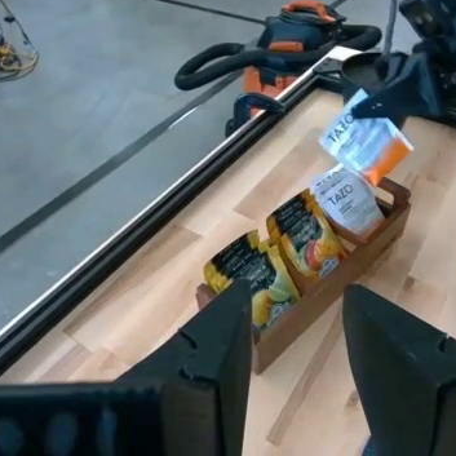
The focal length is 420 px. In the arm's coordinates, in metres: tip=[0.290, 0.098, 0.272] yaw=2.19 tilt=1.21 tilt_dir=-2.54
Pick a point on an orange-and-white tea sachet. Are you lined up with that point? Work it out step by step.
Orange-and-white tea sachet: at (371, 144)
Where the gripper would land if it went straight down: below the image
Gap right in the image ≈ 0.097 m
Gap up in the image ≈ 0.289 m
Image right, in the arm's axes = (cos(yaw), sin(yaw)) = (cos(2.19), sin(2.19)) = (-0.580, 0.814)
Image up, in the arm's axes = (-sin(yaw), cos(yaw)) = (-0.814, -0.580)
Move = gap right × image right + gap up × image up = 0.097 × (-0.580, 0.814) + 0.289 × (-0.814, -0.580) = (-0.292, -0.089) m
Goal = tip + move = (0.290, 0.098) + (-0.292, -0.089) = (-0.002, 0.009) m
Distance to move = √((-0.292)² + (-0.089)²) = 0.305 m
Lined up (within 0.02 m)? 0.305 ≥ 0.02, so no
